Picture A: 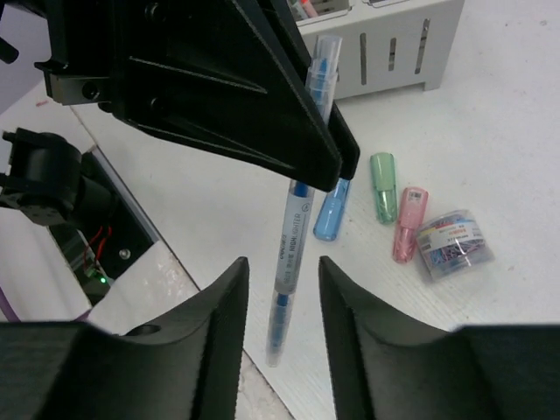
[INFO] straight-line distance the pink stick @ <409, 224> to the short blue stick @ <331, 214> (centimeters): 8.5
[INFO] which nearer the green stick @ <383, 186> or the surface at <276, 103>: surface at <276, 103>
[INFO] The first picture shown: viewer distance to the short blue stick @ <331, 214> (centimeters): 39.1
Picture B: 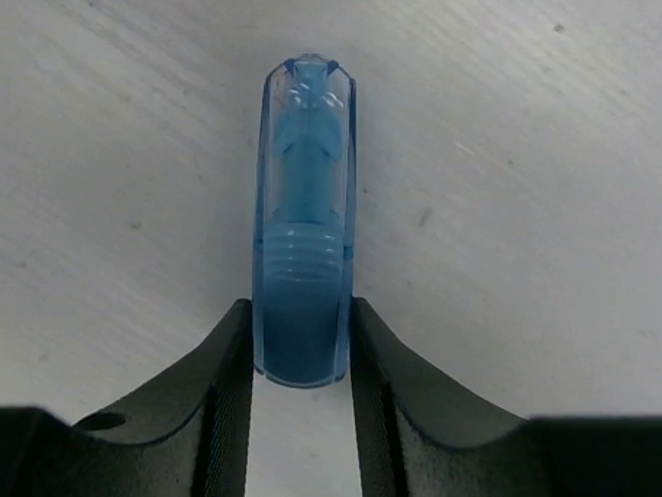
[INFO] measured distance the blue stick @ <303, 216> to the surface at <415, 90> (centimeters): 4.2
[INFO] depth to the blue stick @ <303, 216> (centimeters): 13.0
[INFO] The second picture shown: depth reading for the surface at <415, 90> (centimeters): 13.8
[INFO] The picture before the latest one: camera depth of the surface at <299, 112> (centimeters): 10.7
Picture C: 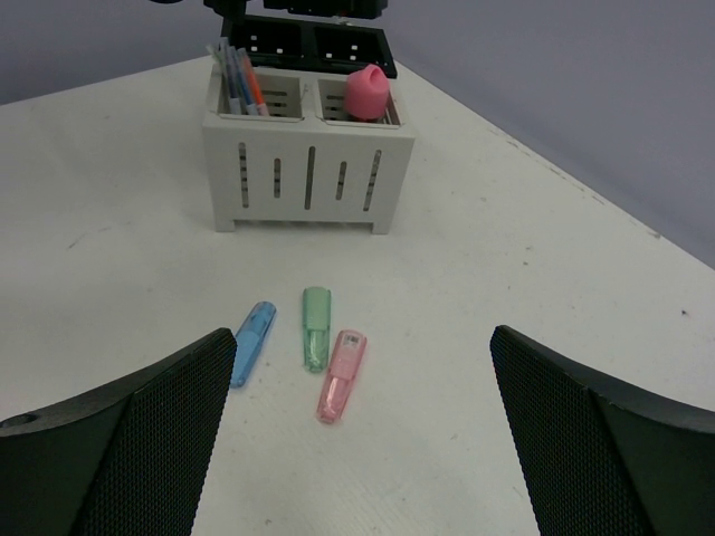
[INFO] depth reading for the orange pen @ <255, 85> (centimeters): 41.9
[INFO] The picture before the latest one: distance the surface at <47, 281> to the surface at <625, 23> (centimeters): 16.4
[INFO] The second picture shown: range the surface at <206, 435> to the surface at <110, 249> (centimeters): 9.8
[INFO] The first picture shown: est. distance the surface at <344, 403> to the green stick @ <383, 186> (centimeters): 32.4
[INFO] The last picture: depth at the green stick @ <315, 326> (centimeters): 39.7
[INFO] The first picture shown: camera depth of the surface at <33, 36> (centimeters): 52.7
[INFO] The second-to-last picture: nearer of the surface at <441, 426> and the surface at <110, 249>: surface at <441, 426>
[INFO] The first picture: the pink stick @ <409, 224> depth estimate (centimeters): 37.0
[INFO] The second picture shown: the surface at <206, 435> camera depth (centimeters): 7.2
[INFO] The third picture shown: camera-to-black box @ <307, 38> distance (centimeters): 48.6
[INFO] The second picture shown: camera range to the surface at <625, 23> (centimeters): 13.3
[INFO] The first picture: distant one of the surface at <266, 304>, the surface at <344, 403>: surface at <266, 304>
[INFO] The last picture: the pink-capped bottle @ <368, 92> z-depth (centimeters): 40.4
